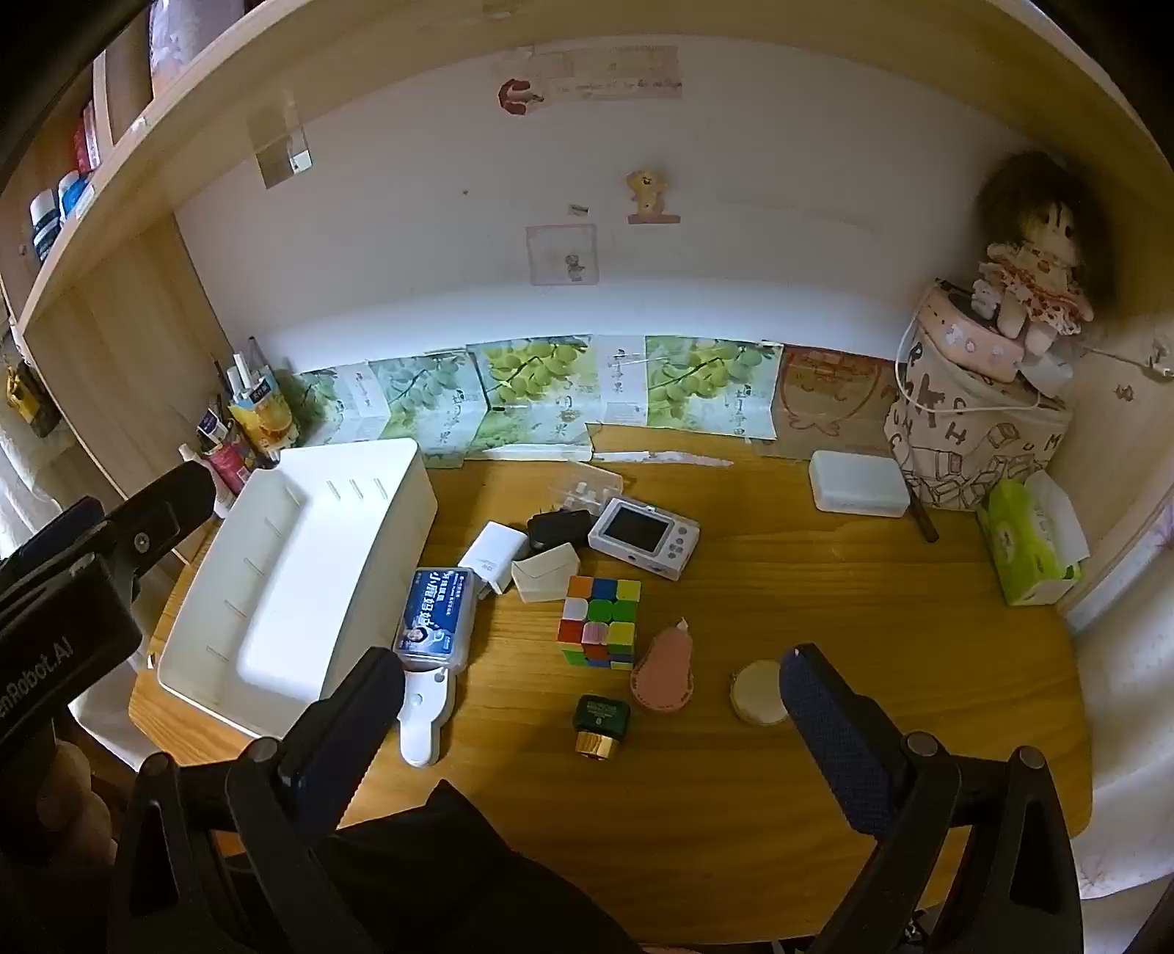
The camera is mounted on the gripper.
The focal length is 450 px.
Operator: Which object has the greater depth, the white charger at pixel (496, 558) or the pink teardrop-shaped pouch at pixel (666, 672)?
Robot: white charger
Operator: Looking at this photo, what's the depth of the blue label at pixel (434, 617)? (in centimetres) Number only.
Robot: 35.5
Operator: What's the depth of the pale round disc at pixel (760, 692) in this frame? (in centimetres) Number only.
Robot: 31.1
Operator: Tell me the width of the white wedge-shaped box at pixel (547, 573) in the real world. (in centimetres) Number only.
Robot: 5.7
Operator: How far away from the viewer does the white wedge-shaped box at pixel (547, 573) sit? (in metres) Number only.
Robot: 0.386
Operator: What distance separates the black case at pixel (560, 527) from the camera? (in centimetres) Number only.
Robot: 41.8
